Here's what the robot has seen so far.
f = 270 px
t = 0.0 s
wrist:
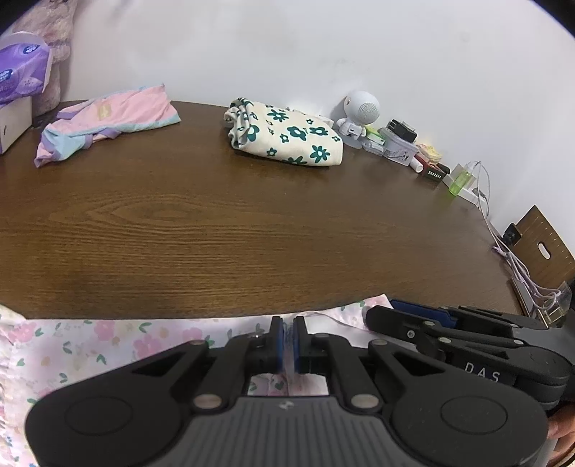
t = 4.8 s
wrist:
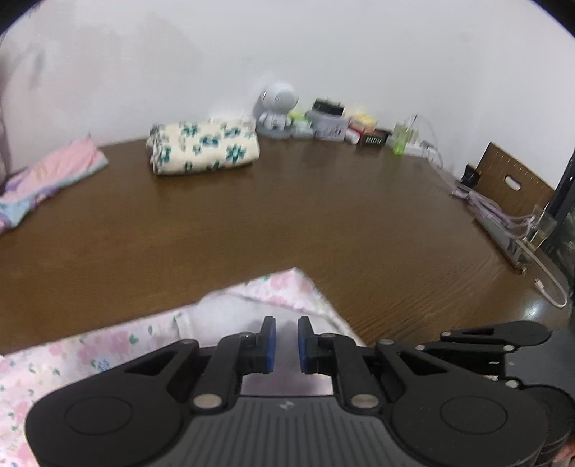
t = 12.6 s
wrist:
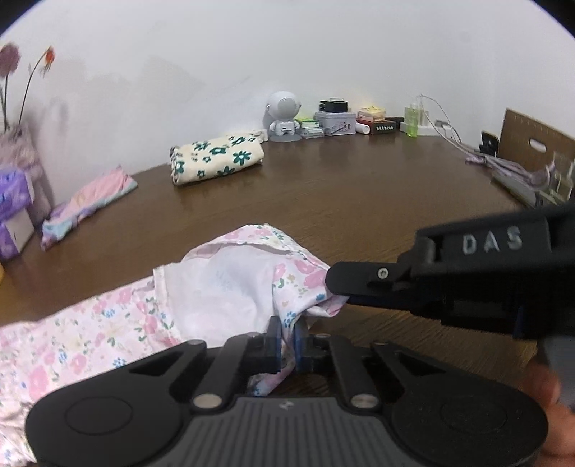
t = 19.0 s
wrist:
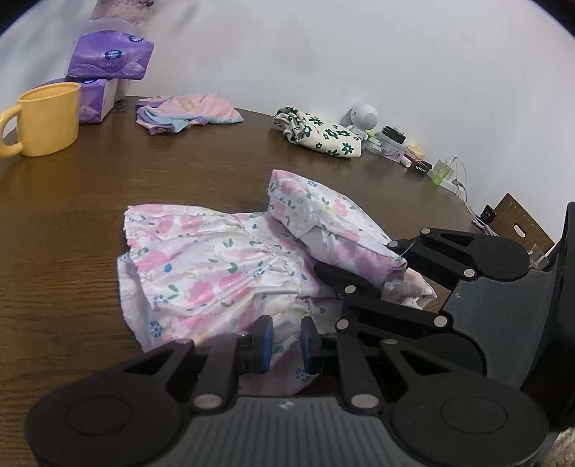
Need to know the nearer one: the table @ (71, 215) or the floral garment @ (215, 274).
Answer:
the floral garment
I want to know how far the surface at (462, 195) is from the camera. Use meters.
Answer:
0.920 metres
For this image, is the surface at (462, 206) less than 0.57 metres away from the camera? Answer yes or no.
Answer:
no
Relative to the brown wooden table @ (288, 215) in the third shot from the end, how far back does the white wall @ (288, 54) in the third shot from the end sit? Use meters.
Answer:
0.174 metres
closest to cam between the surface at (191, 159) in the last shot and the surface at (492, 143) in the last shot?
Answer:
the surface at (191, 159) in the last shot
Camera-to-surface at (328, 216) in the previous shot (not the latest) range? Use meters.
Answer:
0.313 metres
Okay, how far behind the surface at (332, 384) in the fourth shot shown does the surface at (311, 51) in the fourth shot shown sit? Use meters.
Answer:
0.376 metres
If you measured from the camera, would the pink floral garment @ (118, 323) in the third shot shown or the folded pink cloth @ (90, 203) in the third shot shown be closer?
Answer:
the pink floral garment
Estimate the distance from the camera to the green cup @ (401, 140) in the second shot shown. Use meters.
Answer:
0.708 metres
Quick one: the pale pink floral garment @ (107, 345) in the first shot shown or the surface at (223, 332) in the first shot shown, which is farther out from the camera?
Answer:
the surface at (223, 332) in the first shot shown
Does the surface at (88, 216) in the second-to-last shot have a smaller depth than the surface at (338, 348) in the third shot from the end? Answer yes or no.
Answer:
no
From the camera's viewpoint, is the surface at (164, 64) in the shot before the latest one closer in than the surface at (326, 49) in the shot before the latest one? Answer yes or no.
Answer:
yes
